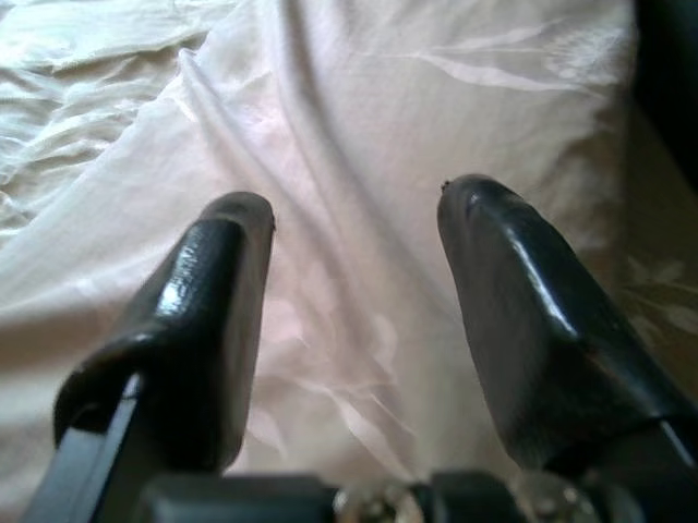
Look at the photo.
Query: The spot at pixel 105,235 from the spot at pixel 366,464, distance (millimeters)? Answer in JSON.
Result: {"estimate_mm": 195}
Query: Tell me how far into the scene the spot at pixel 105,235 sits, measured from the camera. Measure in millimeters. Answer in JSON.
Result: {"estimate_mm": 250}
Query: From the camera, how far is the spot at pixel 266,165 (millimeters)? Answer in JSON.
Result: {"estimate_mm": 250}
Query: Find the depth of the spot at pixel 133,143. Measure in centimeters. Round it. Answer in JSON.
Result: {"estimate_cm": 31}
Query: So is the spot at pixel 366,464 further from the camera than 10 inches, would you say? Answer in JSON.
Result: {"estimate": false}
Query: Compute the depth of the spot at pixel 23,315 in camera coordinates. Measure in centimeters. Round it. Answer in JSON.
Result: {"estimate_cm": 22}
